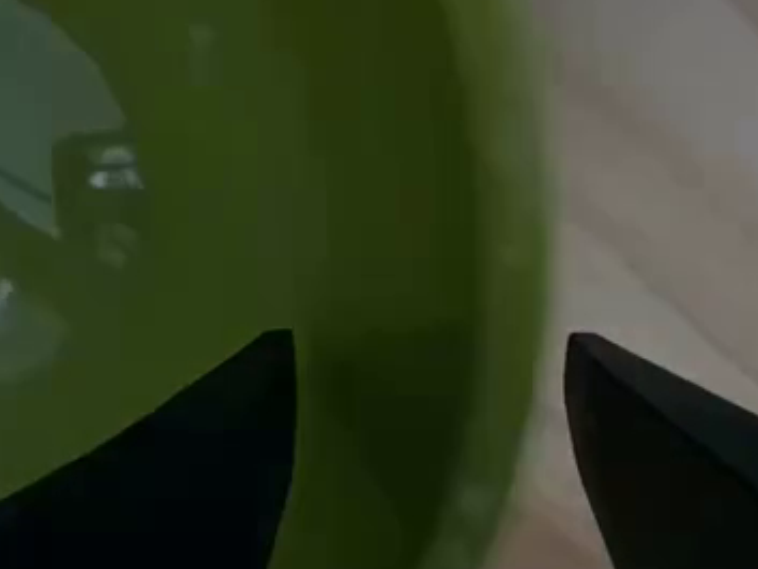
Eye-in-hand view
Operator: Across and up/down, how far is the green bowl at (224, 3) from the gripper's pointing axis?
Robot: Move 4 centimeters to the left and 5 centimeters up.
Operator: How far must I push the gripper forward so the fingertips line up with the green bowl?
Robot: That'd be 4 centimeters.
